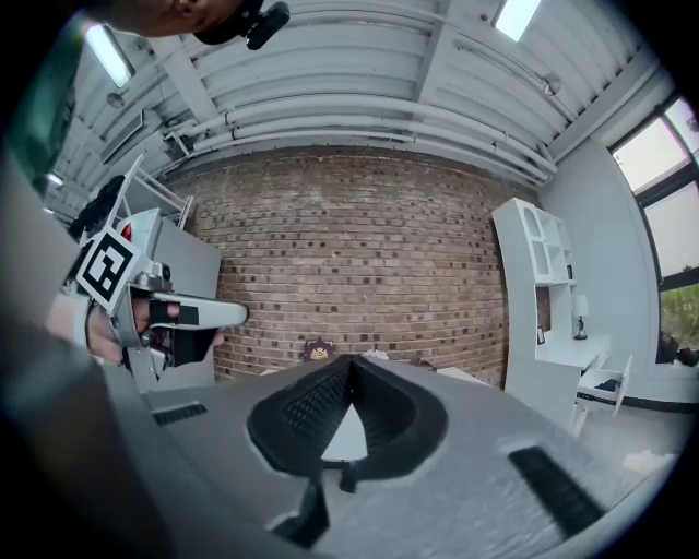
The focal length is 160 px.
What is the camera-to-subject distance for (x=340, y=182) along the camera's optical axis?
3.839ft

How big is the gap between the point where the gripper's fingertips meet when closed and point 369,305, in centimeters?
91.8

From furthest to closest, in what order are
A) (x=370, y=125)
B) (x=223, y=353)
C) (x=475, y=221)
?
(x=475, y=221) → (x=370, y=125) → (x=223, y=353)

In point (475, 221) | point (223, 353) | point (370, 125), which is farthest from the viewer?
point (475, 221)

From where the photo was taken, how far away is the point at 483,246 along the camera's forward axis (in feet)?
3.72

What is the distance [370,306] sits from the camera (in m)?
1.01

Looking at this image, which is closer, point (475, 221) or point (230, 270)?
point (230, 270)

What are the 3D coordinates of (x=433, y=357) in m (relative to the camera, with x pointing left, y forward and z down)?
(-0.517, 0.958, 0.538)

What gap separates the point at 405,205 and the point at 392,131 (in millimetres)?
698

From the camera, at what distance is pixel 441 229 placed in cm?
113.7

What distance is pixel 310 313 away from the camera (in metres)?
0.98

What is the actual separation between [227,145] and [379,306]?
187.2 cm

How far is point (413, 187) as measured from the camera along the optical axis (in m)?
1.20

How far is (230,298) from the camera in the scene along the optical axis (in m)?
0.97

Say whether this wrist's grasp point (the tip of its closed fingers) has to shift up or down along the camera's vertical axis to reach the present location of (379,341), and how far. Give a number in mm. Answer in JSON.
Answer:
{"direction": "down", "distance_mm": 351}

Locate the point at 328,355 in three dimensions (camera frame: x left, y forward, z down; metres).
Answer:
(0.144, 0.869, 0.449)

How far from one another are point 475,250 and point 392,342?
951mm

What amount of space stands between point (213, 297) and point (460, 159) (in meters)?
2.42

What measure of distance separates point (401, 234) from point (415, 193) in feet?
1.31

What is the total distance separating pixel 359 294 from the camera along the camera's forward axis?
1019 mm

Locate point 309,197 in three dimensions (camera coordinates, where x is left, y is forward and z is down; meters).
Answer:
(0.326, 1.133, -0.578)

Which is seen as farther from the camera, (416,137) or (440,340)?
(416,137)

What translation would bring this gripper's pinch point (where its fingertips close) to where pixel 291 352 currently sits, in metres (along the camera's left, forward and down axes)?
(0.379, 0.822, 0.419)

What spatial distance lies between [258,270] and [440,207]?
4.680 ft

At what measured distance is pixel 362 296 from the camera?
1.02m

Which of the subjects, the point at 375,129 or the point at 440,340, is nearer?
the point at 440,340

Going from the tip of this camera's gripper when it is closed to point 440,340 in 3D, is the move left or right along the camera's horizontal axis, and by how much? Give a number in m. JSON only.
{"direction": "right", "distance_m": 0.581}
